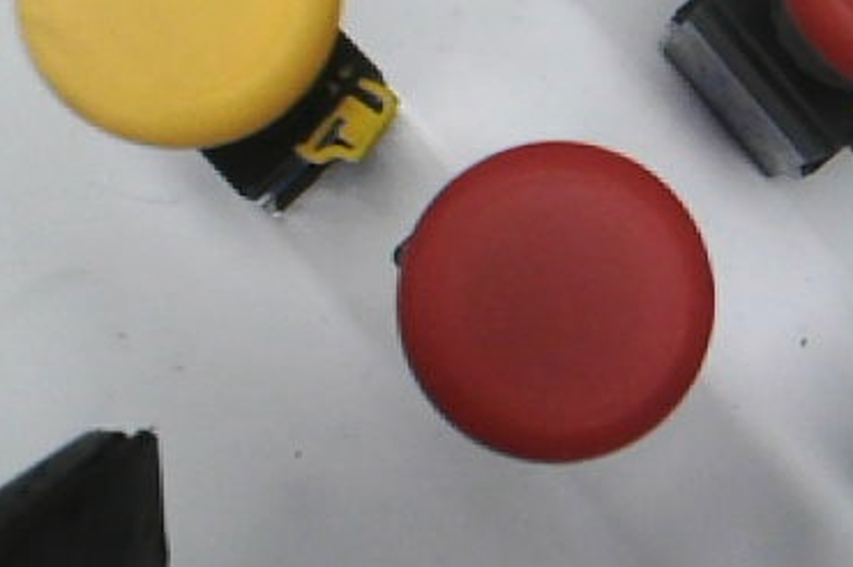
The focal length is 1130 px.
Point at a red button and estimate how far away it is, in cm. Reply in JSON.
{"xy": [554, 291], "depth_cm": 13.4}
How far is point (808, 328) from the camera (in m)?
0.210
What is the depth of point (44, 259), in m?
0.201
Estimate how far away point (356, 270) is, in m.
0.205
